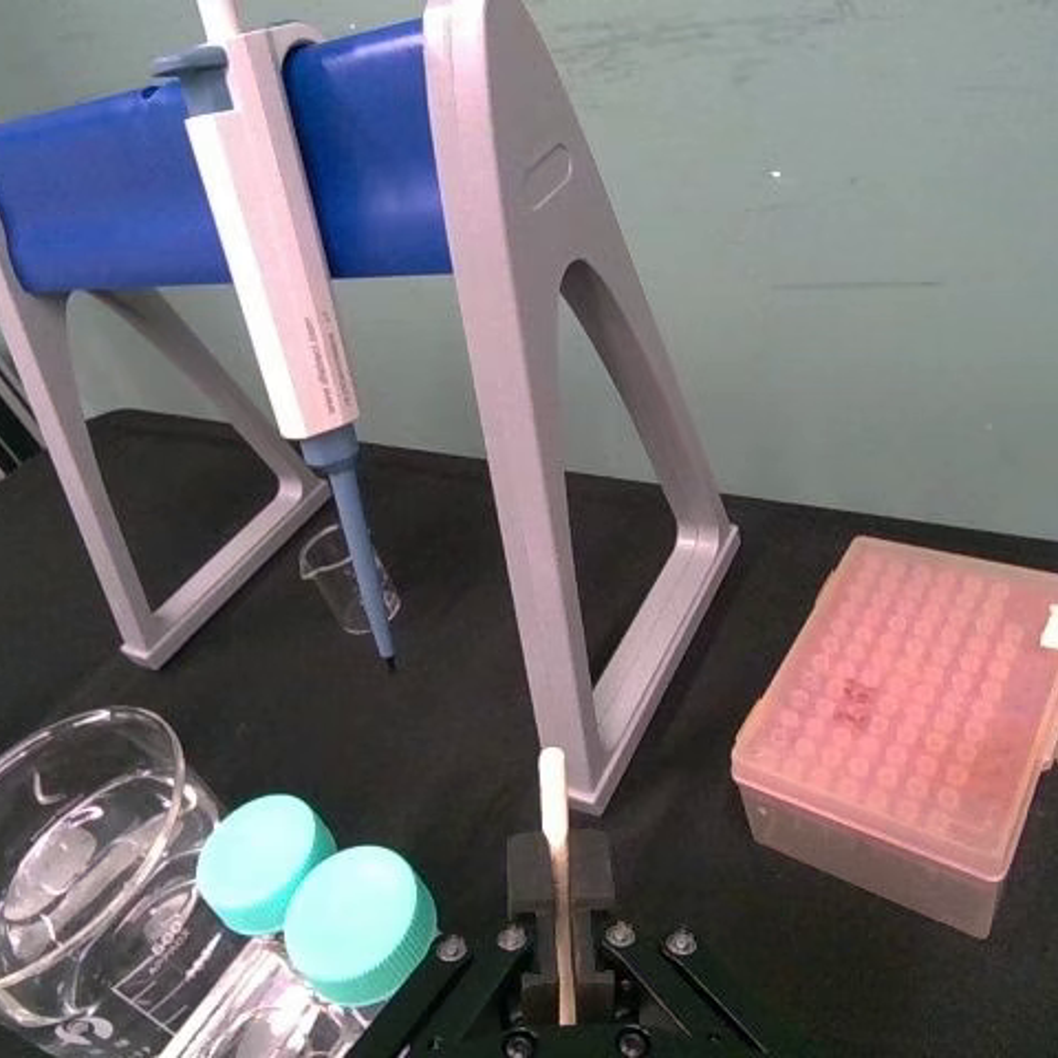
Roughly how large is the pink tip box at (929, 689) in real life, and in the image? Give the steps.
True size ≈ 12.3 cm
Edges: (846, 878), (985, 563)
Apparent size = sqrt((985 - 846)^2 + (878 - 563)^2) = 344 px
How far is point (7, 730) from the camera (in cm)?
50.1
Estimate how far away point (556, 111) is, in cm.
25.4
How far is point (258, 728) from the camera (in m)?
0.440
